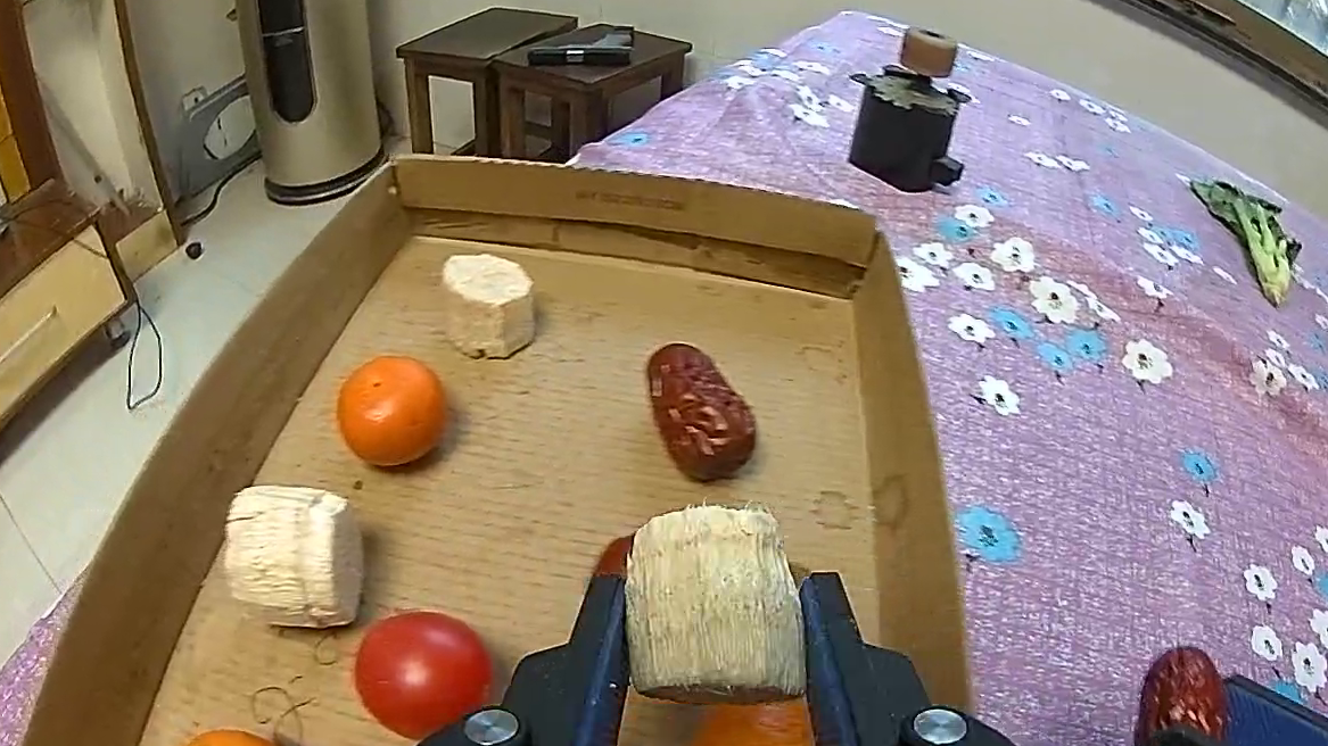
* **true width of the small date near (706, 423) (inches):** 1.0
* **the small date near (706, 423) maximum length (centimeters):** 4.4
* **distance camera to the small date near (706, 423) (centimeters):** 19.5
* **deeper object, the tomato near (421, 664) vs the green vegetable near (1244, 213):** green vegetable
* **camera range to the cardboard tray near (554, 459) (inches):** 8.1
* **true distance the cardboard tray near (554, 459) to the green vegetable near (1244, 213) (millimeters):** 571
